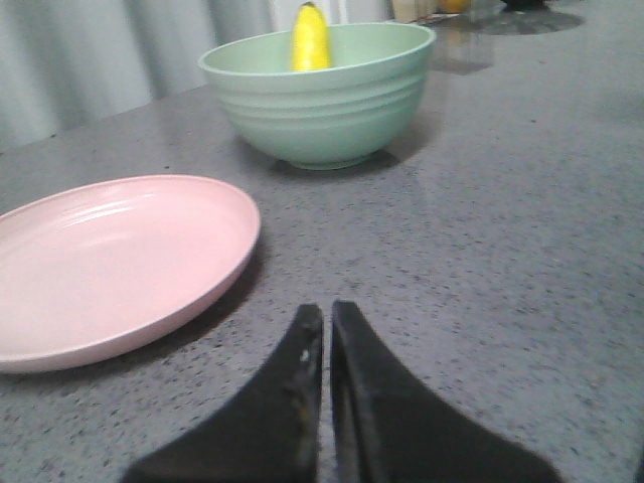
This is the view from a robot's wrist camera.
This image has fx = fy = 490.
Question: Say which is nearer to the lens: the spot at <98, 326> or the spot at <157, 16>.
Answer: The spot at <98, 326>.

Question: Order the spot at <522, 407> and the spot at <435, 282> by distance to the camera: which is closest?
Answer: The spot at <522, 407>.

Question: Need depth of the spot at <530, 286> from the camera. (Unit: millimetres)
Answer: 270 mm.

Question: From this vantage point, how far off is the spot at <30, 287>, in millimetres?
Answer: 311 mm.

Question: Estimate depth: the spot at <301, 400>. (Unit: millimetres)
Answer: 71 mm.

